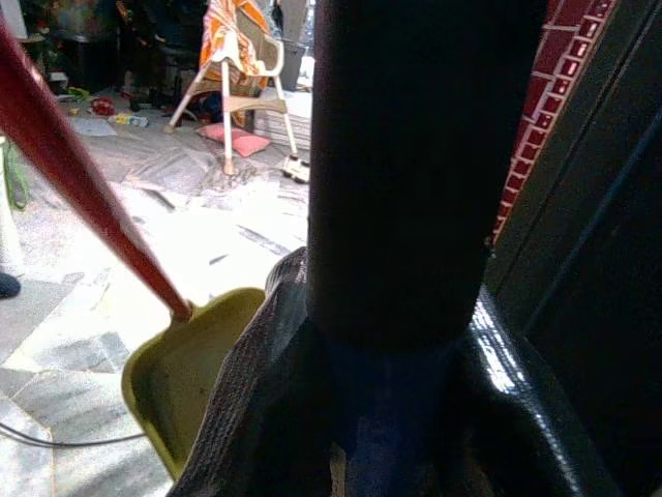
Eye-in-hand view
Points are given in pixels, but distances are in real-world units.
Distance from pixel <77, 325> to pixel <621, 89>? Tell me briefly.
Approximately 1.249 m.

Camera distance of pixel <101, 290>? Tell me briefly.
Maybe 1.244 m.

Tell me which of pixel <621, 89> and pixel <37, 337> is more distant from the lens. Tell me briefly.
That's pixel <37, 337>.

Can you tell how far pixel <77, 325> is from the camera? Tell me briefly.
Its depth is about 1.113 m.

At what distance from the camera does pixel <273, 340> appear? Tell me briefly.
0.061 m from the camera.

